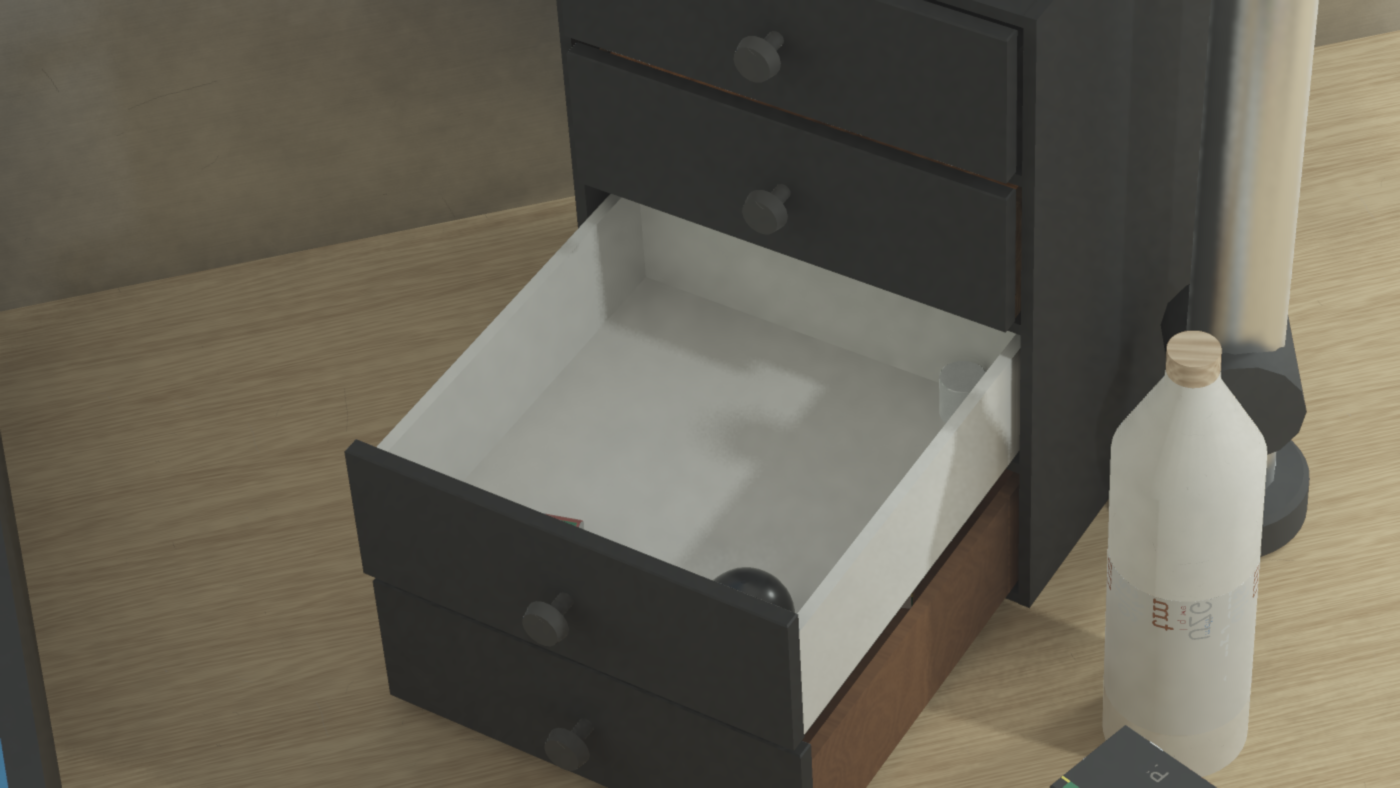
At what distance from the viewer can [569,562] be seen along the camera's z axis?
7.102 feet

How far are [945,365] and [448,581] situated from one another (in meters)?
0.35

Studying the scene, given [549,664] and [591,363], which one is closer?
[549,664]

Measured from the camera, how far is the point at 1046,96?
214.0 cm

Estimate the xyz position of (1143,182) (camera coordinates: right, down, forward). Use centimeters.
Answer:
(27.1, -12.9, 233.1)

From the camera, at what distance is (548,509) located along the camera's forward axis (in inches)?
91.11

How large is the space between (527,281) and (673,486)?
376 mm

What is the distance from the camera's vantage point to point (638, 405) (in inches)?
93.60

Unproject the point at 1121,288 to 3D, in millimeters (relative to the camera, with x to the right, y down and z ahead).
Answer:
(260, -65, 2359)

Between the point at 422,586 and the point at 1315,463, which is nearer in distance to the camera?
the point at 422,586

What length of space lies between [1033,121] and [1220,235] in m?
0.19

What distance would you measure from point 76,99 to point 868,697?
0.71 m

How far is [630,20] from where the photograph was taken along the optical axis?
2245mm

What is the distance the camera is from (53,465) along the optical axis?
100.27 inches

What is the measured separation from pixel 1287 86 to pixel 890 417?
335 millimetres

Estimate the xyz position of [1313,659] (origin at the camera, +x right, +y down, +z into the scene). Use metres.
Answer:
(0.379, 0.164, 2.362)

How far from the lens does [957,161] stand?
217.4cm

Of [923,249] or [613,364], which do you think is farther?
[613,364]

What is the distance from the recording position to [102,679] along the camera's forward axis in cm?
240.1

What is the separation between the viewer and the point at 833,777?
7.345ft

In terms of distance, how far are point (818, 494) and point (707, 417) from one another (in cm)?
9.8
